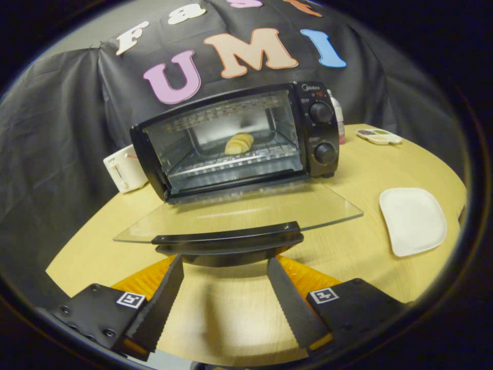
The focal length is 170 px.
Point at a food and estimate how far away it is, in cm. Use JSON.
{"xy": [241, 142], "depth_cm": 30.6}
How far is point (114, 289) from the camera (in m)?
0.064
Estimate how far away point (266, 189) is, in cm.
30.1
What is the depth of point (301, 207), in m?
0.236
